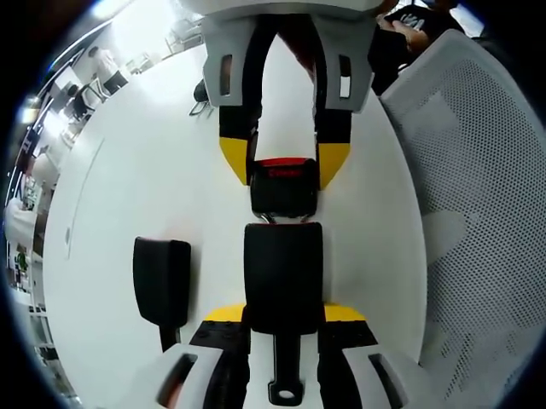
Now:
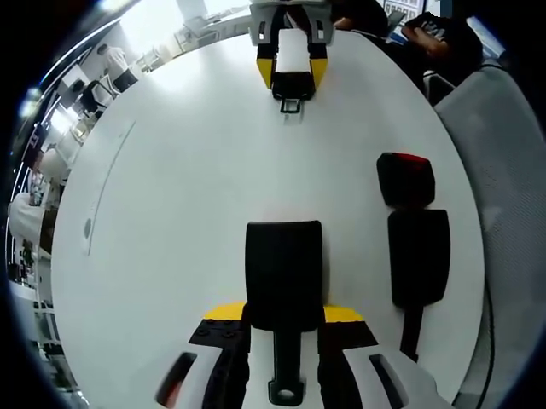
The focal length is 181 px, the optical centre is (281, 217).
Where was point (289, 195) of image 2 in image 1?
[176, 214]
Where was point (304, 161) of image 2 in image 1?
[192, 182]
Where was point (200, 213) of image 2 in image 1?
[127, 228]
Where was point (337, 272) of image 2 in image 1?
[202, 283]
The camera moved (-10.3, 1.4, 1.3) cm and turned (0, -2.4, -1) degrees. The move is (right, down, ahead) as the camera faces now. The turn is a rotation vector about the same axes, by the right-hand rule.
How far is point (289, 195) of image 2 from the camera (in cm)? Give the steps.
In image 1: (176, 214)
Lens distortion: too large to triangulate
Depth ≈ 14.7 cm
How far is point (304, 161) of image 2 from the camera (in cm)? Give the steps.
In image 1: (192, 182)
Lens distortion: too large to triangulate
Depth ≈ 15.6 cm
